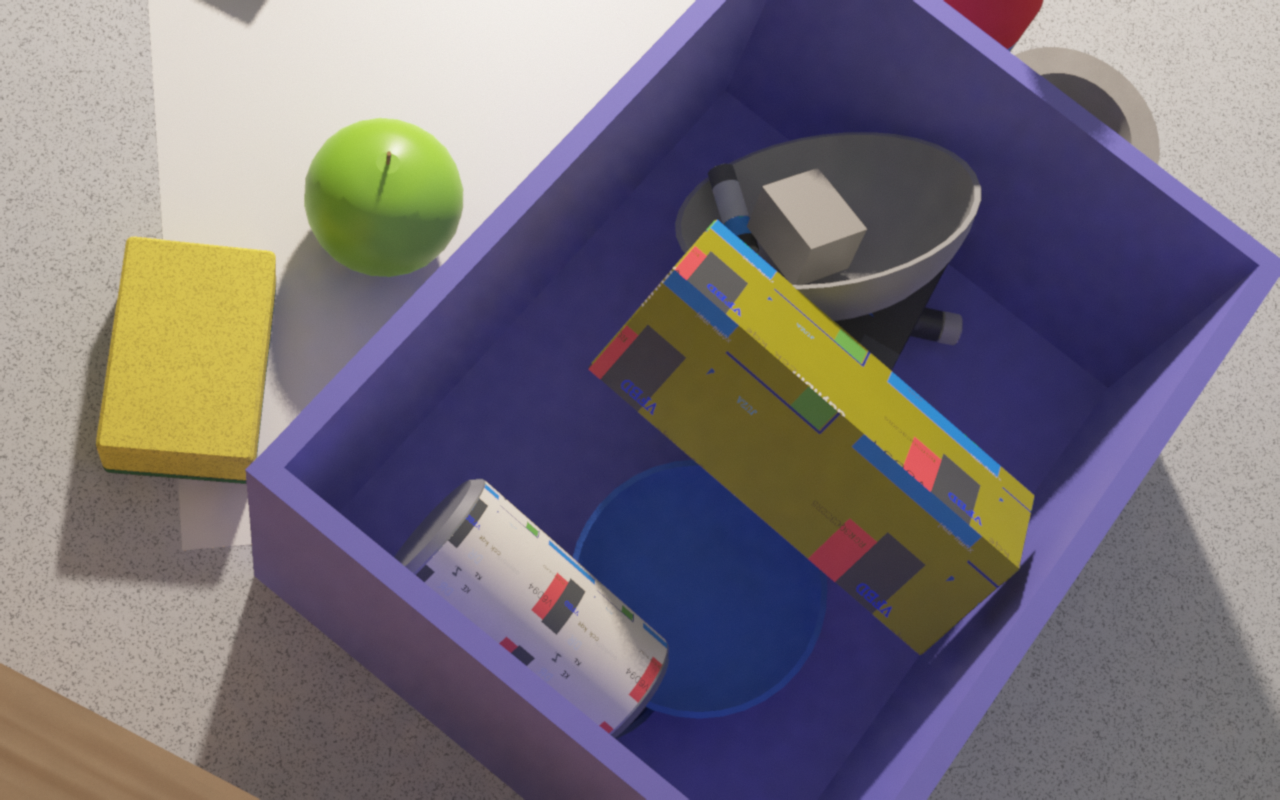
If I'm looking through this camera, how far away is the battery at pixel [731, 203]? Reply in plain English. 0.893 m from the camera.
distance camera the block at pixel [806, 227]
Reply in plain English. The camera is 0.855 m from the block at pixel [806, 227].
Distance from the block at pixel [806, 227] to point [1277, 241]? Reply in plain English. It comes to 0.357 m.
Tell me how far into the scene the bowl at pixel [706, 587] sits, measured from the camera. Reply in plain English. About 0.863 m from the camera.
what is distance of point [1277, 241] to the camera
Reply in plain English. It's 1.042 m away.
